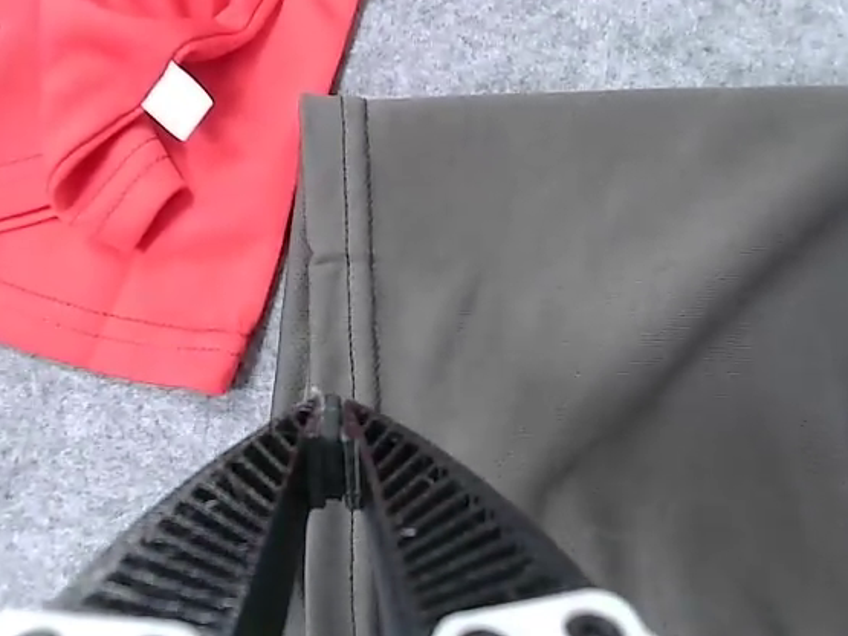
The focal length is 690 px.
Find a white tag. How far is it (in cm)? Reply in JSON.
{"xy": [178, 100], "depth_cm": 19.7}
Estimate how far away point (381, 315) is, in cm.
19.2
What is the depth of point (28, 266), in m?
0.210
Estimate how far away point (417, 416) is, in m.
0.186
